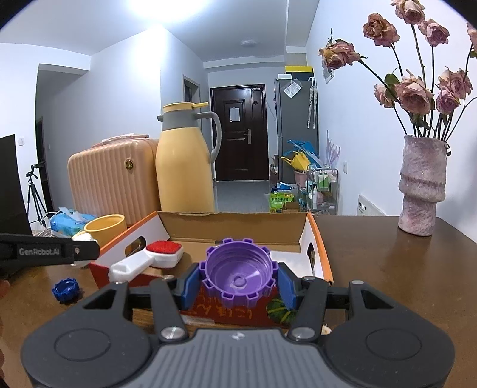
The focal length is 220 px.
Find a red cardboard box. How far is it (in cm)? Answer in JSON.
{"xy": [292, 236], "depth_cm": 43.3}
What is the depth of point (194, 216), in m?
0.457
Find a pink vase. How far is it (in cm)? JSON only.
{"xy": [424, 162], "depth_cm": 35.8}
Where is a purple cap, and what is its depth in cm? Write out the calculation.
Position in the image: (239, 271)
Edge pixels: (206, 256), (271, 290)
Size in pixels = √((271 − 206)² + (290 − 256)²) = 73 px
Real size ≈ 4.6 cm
Distance from the camera = focal length × real size / size in pixels = 220 × 4.6 / 73 = 13.9 cm
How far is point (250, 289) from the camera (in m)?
0.136
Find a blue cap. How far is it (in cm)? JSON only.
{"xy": [65, 290], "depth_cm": 28.8}
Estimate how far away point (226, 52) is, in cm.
341.9
